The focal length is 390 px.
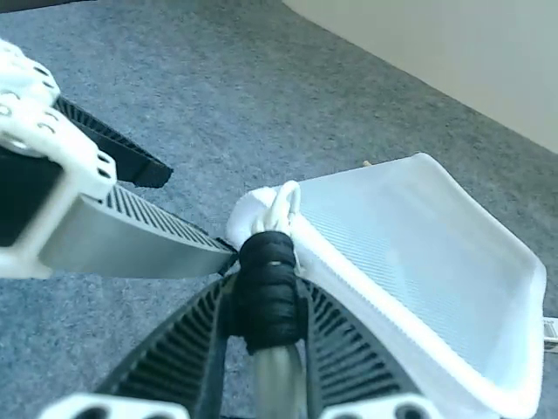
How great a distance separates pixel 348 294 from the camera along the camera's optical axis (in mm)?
151

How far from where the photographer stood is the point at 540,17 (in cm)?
37.9

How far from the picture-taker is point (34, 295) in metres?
0.227

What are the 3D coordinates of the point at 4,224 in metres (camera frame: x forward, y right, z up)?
(0.102, -0.074, -0.004)

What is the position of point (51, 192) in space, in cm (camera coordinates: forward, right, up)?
(10.2, -6.1, 0.5)

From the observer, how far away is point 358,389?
0.079m

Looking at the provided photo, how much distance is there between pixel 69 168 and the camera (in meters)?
0.102

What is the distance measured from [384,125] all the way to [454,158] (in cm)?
7.8

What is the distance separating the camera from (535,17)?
1.253ft

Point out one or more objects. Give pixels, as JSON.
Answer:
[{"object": "translucent white pouch", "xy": [418, 253]}, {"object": "black zipper pull cord", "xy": [271, 257]}]

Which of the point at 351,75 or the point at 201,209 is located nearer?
the point at 201,209

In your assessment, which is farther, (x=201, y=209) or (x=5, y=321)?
(x=201, y=209)

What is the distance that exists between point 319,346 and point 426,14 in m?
0.482

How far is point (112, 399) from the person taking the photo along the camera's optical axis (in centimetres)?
7.2

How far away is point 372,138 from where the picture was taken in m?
0.390

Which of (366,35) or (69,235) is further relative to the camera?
(366,35)

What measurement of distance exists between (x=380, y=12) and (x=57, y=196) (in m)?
0.512
